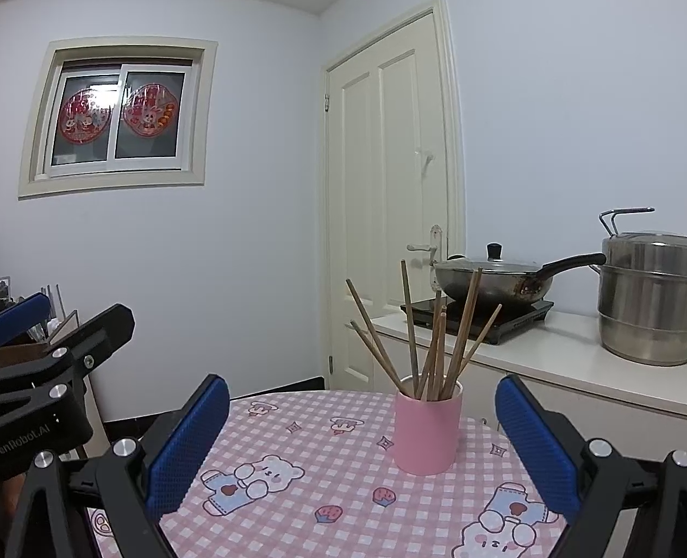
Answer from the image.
Q: Would you say the surface at (455,98) sits under 3ft away from the camera? (Y/N)
A: N
Q: I want to know how far the surface at (317,555) is from the surface at (346,351). Measure in feet. Roughly is fine.
A: about 5ft
Q: How far back from the lens is the surface at (95,383) in feet? Roughly is fine.
A: about 4ft
Q: The surface at (95,383) from the surface at (430,333), distance in feet? Roughly is fine.
A: about 5ft
Q: Please identify which of the surface at (232,211) and the surface at (317,555) is nearest the camera.
A: the surface at (317,555)
Q: Which is more close to camera, the surface at (430,333) or the surface at (343,277)?
A: the surface at (430,333)
